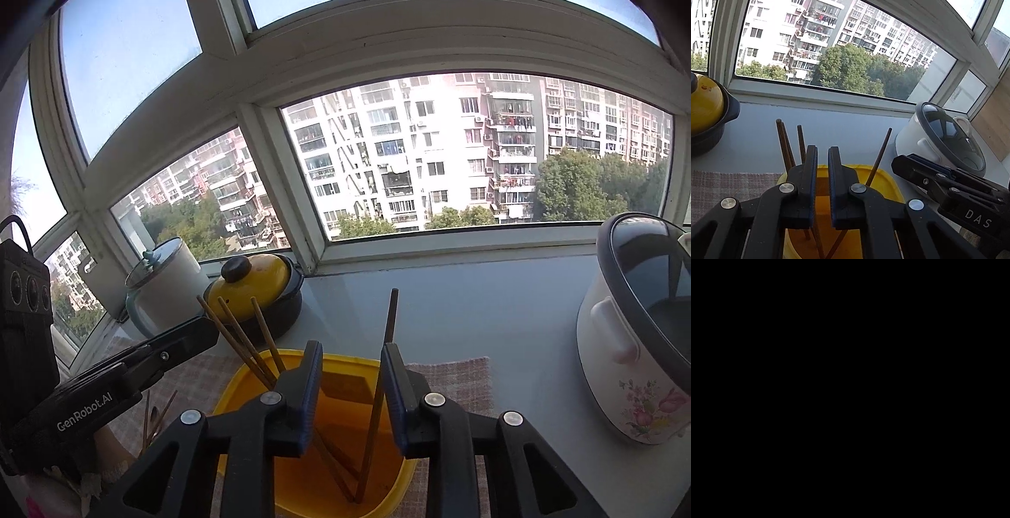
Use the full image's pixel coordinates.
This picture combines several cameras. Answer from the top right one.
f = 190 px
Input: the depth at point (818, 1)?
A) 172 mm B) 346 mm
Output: B)
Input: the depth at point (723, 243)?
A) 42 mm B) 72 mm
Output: A)
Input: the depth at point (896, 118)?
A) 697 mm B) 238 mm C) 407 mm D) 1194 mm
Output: A)
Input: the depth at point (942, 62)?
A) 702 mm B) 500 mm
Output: A)
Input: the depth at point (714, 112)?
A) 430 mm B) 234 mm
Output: B)
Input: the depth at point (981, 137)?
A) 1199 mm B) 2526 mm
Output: A)
